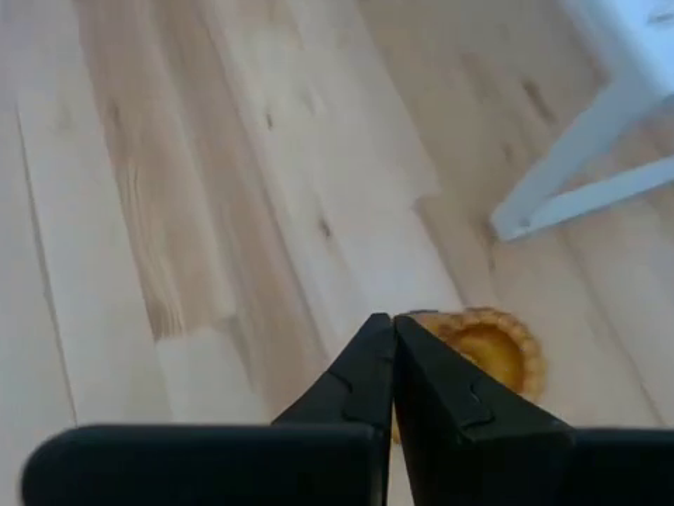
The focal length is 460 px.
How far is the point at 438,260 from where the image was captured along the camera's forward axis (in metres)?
0.247

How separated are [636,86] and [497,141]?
0.485ft

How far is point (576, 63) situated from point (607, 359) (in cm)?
18.7

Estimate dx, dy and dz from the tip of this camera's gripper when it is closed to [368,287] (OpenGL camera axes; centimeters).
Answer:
(0.3, 0.1, -13.2)

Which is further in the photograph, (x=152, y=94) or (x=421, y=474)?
(x=152, y=94)

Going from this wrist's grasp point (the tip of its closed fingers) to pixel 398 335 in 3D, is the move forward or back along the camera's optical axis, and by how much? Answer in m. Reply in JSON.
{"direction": "back", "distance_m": 0.019}

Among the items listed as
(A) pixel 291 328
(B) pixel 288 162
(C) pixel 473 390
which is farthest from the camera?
(B) pixel 288 162

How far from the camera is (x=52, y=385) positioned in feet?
0.729

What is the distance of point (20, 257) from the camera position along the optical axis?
0.793 feet

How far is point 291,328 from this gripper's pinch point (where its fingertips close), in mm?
132

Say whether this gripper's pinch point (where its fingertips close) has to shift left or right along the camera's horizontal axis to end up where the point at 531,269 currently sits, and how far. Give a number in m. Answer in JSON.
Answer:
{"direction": "right", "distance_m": 0.093}

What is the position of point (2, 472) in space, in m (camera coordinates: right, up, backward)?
(-0.153, -0.100, -0.210)

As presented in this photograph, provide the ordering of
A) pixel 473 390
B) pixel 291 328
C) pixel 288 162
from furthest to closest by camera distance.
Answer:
1. pixel 288 162
2. pixel 291 328
3. pixel 473 390

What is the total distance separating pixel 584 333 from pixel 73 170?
0.293 meters

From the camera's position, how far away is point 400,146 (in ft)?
0.879

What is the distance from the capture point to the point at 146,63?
282mm

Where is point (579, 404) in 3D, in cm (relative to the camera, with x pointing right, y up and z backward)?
(12.2, -7.6, -22.4)

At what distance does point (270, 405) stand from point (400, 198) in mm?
130

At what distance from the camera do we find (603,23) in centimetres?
12.6

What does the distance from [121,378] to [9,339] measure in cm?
6.1

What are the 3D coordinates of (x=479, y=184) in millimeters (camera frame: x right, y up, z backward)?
(82, 39, -261)

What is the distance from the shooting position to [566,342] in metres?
0.234

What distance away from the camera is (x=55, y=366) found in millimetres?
225

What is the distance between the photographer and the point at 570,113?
0.278 m

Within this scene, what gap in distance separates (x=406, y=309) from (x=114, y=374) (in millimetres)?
149

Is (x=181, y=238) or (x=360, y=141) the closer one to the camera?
(x=181, y=238)

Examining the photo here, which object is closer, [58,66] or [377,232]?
[377,232]
